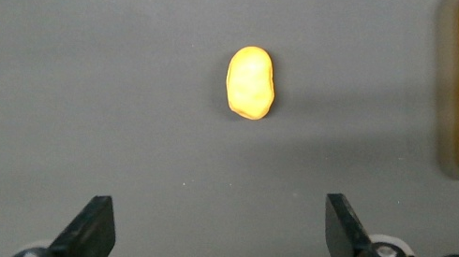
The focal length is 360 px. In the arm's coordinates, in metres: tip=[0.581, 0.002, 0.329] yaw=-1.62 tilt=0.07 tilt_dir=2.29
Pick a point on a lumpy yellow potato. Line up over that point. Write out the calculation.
Lumpy yellow potato: pixel (250, 84)
Spot straight below the gripper: (246, 101)
Gap right in the image: about 0.006 m
Gap up in the image: about 0.020 m
Image right, in the arm's axes = (cos(yaw), sin(yaw)) = (cos(-1.62), sin(-1.62)) = (-0.049, -0.999)
Image up, in the arm's axes = (-sin(yaw), cos(yaw)) = (0.999, -0.049)
Move = gap right * image right + gap up * image up = 0.006 * (-0.049, -0.999) + 0.020 * (0.999, -0.049) = (0.020, -0.007) m
Target = tip + move = (0.581, 0.002) + (0.020, -0.007) = (0.601, -0.005) m
Length of the move = sqrt(0.020^2 + (-0.007)^2) = 0.021 m
Already lined up (within 0.02 m)? 0.021 >= 0.02, so no
